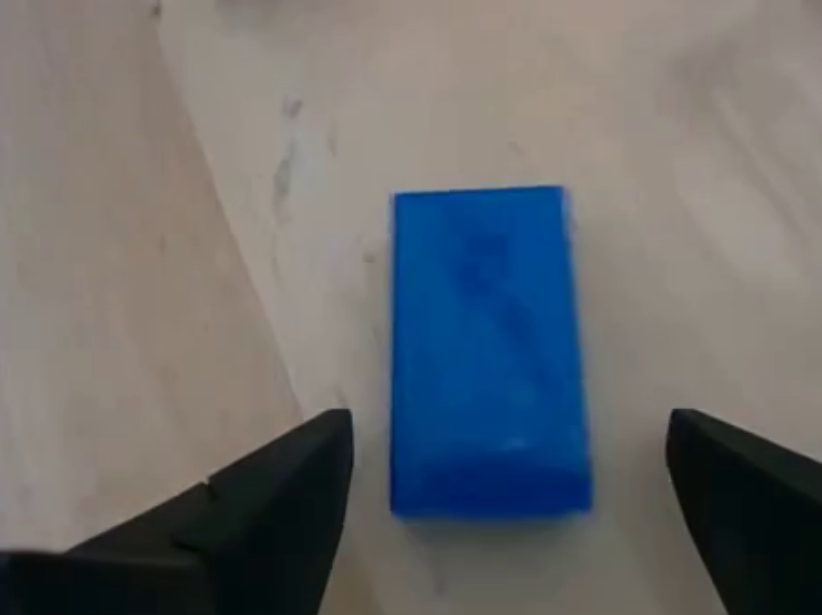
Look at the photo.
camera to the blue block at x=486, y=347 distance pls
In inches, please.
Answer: 4.2 in
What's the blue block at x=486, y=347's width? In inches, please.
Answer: 1.3 in
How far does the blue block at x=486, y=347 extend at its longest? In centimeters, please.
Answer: 6.1 cm
